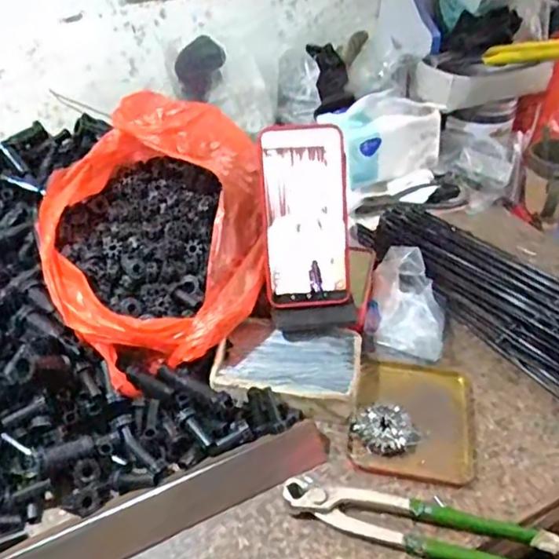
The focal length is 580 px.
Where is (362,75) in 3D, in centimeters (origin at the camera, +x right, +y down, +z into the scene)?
(11.9, -29.2, 83.0)

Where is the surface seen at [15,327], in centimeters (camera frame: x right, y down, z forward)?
(-23.5, 4.3, 51.5)

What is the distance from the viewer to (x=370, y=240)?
27.40 inches

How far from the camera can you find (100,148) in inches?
22.86

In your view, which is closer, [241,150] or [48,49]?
[241,150]

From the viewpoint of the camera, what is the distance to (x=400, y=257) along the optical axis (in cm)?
62.0

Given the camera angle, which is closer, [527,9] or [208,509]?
[208,509]

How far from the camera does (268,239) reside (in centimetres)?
53.5

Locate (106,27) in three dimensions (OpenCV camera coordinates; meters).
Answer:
(-0.220, -0.321, 0.736)

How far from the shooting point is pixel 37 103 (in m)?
0.74

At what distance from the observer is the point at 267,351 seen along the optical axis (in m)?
0.54

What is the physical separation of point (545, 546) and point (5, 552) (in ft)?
1.28

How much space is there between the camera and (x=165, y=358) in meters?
0.51

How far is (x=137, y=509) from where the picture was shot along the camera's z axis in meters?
0.44

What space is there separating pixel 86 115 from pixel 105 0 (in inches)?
5.70

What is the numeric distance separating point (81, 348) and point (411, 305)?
31.6cm

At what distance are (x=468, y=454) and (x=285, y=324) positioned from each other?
0.642ft

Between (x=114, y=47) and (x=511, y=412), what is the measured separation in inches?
25.36

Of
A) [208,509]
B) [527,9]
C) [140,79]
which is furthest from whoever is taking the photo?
[527,9]

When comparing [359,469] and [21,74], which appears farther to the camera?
[21,74]

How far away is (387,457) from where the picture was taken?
48.5 cm

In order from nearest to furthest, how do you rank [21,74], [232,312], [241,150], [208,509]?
[208,509] < [232,312] < [241,150] < [21,74]

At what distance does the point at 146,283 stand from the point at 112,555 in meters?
0.23
